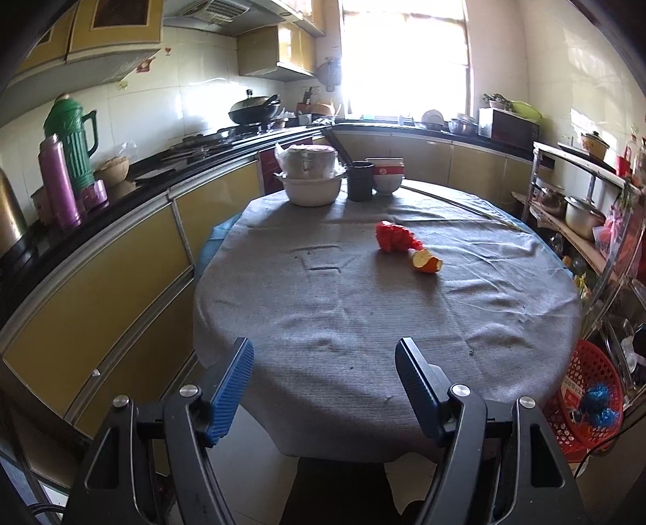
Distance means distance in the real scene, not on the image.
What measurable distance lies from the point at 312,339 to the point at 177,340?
19.07 inches

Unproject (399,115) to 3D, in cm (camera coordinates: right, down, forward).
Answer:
(65.7, -137.1, 170.5)

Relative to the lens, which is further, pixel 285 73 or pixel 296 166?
pixel 285 73

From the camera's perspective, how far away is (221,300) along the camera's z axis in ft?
1.18

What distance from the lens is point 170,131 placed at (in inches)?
36.06

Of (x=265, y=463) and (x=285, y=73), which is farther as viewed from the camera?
(x=285, y=73)

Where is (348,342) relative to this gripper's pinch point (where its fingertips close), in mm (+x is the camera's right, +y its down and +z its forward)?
(31, 44, 161)

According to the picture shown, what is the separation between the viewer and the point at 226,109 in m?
1.24

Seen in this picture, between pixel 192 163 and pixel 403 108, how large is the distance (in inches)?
79.57

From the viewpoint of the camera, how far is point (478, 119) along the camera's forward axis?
1461 millimetres

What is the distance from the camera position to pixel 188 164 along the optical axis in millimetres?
527

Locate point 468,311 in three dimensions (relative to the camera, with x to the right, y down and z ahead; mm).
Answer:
(214, 50, 316)

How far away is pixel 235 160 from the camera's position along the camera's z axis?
707 mm

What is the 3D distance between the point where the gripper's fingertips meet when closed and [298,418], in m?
0.15

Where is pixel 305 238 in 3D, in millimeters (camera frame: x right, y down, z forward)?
(-35, -78, 502)

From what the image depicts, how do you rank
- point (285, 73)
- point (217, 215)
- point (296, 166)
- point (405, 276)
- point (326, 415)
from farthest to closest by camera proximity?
point (285, 73), point (217, 215), point (296, 166), point (405, 276), point (326, 415)

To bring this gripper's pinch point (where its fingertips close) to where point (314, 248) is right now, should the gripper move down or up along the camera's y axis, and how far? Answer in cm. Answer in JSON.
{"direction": "up", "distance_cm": 8.9}

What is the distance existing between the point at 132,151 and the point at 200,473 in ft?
3.33

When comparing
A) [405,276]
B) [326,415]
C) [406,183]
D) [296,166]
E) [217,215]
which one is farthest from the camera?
[406,183]

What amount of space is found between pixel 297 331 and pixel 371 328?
94 millimetres

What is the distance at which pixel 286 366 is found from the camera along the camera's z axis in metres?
0.26

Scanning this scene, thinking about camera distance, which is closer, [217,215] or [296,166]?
[296,166]

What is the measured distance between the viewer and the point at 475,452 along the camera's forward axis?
4.3 centimetres

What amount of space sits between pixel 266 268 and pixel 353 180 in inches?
15.09

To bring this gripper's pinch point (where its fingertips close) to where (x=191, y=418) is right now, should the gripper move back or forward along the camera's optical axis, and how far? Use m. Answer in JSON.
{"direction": "back", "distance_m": 0.069}

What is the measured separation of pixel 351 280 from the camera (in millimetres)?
389

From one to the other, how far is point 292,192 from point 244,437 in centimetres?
80.0
